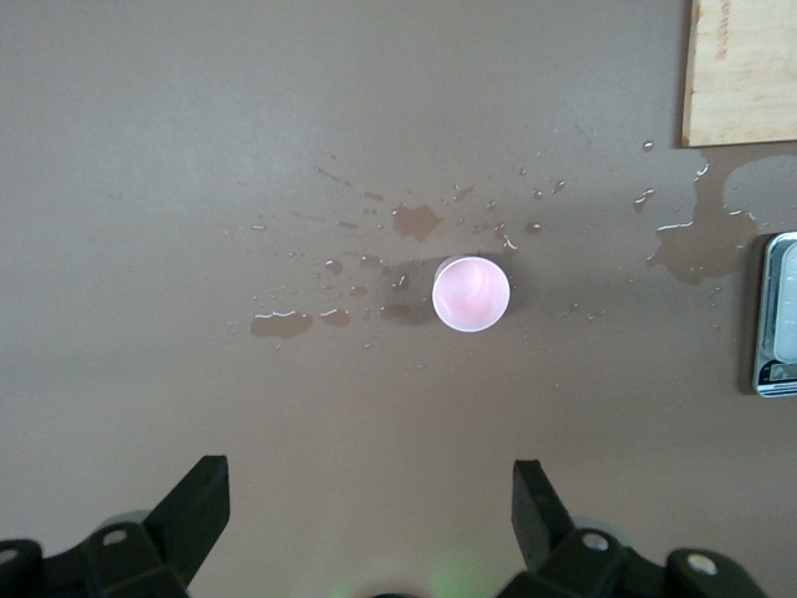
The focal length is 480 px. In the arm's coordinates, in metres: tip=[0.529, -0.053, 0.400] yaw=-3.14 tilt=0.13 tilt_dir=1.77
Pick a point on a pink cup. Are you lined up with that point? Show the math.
Pink cup: at (471, 287)
Where the gripper would land: (384, 283)
Offset right in the picture ≈ 0.096 m
Offset up in the picture ≈ 0.000 m
Picture right, in the arm's axes = (cos(yaw), sin(yaw)) = (cos(-3.14), sin(-3.14)) = (-1.000, -0.002)
Picture up, in the arm's axes = (-sin(yaw), cos(yaw)) = (0.002, -1.000)
Move = offset right · picture right + offset up · picture up = 0.096 · (-1.000, -0.002) + 0.000 · (0.002, -1.000) = (-0.096, 0.000) m
Goal = tip + move = (0.529, -0.053) + (-0.096, 0.000) = (0.433, -0.053) m
Distance to move = √((-0.096)² + 0.000²) = 0.096 m
Lined up (within 0.02 m)? 0.096 ≥ 0.02, so no
